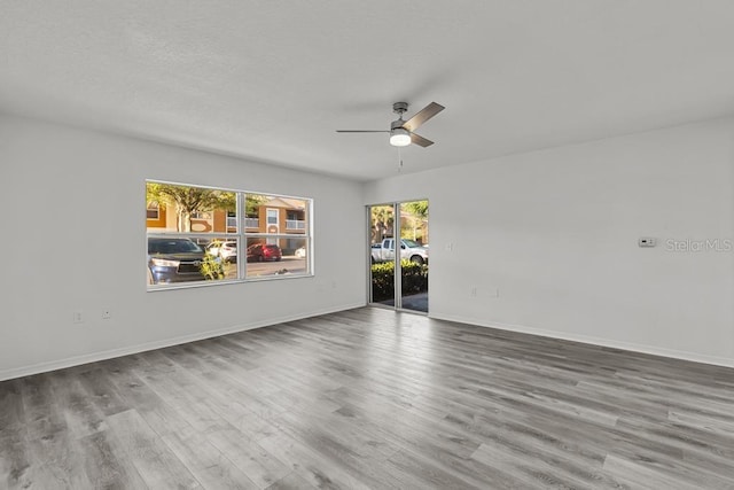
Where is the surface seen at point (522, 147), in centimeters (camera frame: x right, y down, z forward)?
(211, -132, 459)

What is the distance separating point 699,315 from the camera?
3.68 m

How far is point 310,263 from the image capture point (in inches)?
243

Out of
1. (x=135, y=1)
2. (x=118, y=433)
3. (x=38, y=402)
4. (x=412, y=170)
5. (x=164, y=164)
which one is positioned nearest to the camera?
(x=135, y=1)

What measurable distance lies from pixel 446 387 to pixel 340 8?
2.95 metres

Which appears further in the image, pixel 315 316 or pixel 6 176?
pixel 315 316

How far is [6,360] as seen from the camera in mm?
3291

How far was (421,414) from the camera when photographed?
2553 millimetres

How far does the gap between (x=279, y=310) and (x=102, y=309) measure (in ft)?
7.79

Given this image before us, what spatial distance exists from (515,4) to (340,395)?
2.99 metres

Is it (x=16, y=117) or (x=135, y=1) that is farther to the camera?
(x=16, y=117)

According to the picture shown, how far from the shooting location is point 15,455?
211 centimetres

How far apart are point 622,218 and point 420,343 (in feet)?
9.51

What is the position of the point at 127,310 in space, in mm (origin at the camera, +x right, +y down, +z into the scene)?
(-2834, 775, 4012)

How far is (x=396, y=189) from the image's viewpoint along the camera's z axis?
6.46 metres

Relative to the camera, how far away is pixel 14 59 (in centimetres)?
232

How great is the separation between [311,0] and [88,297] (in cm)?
388

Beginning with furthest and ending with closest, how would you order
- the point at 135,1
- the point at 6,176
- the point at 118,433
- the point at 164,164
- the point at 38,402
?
the point at 164,164, the point at 6,176, the point at 38,402, the point at 118,433, the point at 135,1

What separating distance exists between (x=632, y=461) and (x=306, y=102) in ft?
11.5

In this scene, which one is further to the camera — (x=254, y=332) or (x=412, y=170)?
(x=412, y=170)

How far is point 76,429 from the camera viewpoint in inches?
94.2

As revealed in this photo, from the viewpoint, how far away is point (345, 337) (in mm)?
4652

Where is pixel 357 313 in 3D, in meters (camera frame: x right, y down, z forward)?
(-0.18, 1.27, 6.24)
